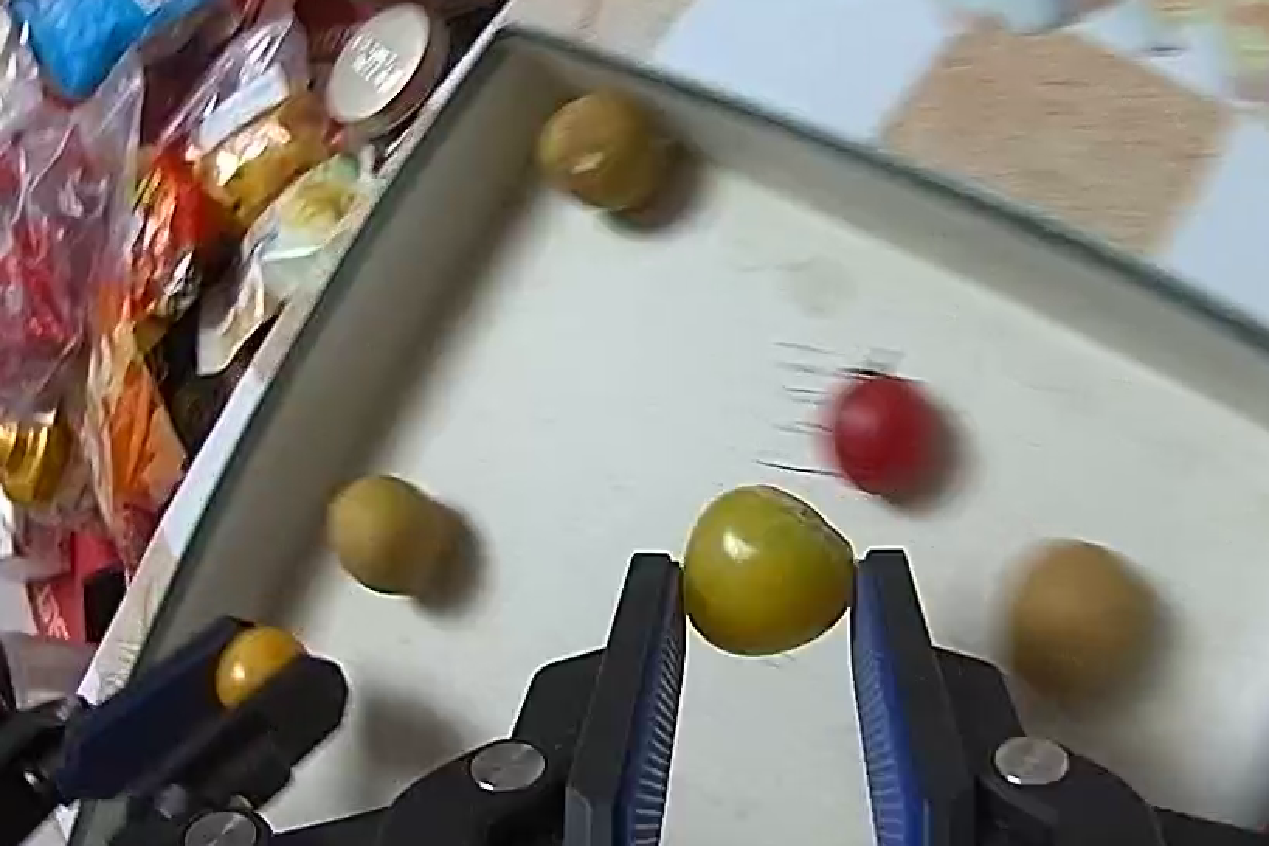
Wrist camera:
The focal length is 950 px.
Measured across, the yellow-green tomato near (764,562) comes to 2.1 cm.
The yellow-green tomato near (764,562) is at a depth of 11.6 cm.
